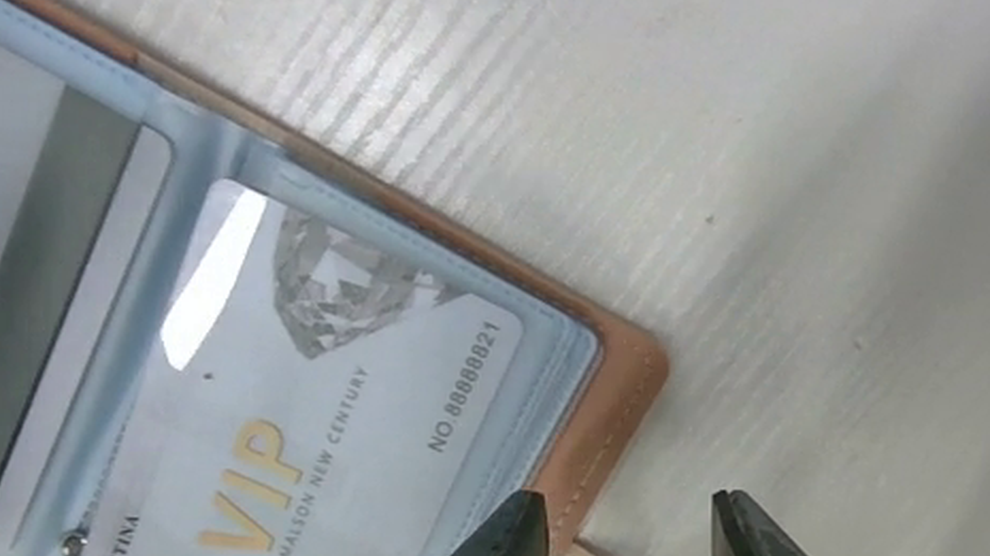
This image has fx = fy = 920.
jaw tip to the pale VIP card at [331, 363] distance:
2.2 inches
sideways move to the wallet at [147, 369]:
left: 3.2 inches
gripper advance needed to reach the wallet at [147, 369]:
0.8 inches
